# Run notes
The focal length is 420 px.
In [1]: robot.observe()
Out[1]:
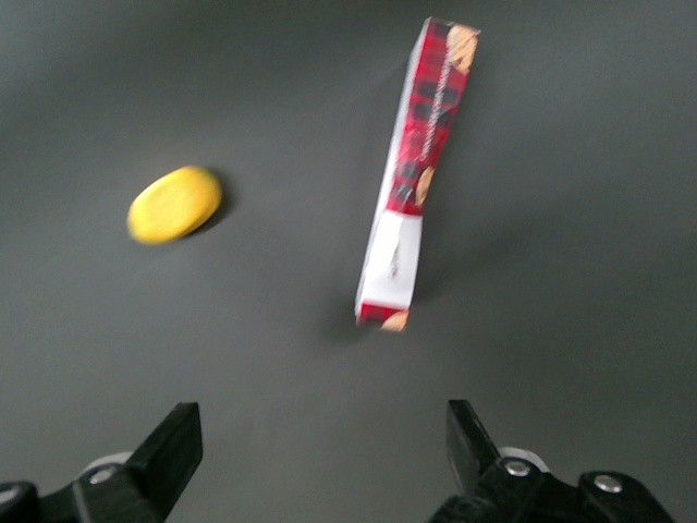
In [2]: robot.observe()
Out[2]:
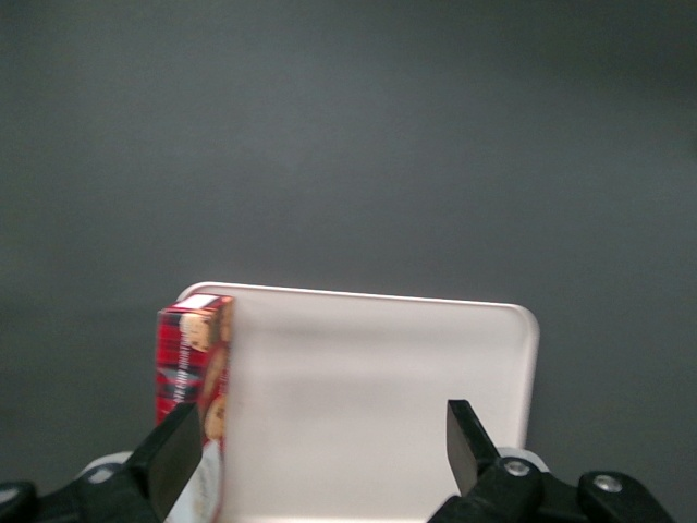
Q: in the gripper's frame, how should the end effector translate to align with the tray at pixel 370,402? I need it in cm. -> It needs 3.3 cm to the right and 12.9 cm down.
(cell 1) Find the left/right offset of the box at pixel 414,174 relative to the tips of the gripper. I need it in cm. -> For the box at pixel 414,174: 5.9 cm to the right.
